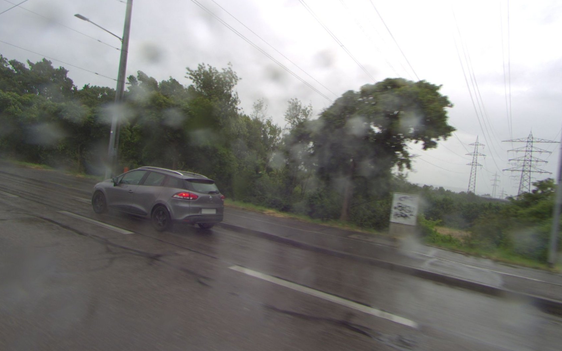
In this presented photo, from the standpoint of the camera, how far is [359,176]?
11414 millimetres

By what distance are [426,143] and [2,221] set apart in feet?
38.1

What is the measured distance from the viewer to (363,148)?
10.4 metres

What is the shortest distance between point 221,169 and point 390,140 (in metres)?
9.67

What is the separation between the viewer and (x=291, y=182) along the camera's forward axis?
1748cm

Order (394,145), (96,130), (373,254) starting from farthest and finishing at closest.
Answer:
1. (96,130)
2. (394,145)
3. (373,254)

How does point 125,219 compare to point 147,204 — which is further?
point 125,219

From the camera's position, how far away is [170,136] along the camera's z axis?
1790 centimetres

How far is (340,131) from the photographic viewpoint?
1078 cm

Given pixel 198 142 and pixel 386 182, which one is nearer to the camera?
pixel 386 182

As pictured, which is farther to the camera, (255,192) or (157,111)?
(255,192)

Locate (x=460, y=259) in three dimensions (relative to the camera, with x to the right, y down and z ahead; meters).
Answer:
(4.58, 2.05, 8.30)

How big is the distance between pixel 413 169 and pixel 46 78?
45636 millimetres

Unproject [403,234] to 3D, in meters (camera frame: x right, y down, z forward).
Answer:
(3.99, 1.84, 10.60)

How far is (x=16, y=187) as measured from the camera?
12.4m

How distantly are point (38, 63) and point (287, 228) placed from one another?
163 feet

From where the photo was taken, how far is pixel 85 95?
157ft

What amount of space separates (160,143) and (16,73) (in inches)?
1442

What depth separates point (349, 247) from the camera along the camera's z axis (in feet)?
26.9

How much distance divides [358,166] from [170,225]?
22.3 ft

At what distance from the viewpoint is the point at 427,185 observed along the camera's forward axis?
44.5ft

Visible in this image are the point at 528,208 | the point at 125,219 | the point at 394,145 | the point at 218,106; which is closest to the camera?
the point at 125,219

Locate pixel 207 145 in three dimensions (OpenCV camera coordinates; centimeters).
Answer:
(-329, -130, 1470)
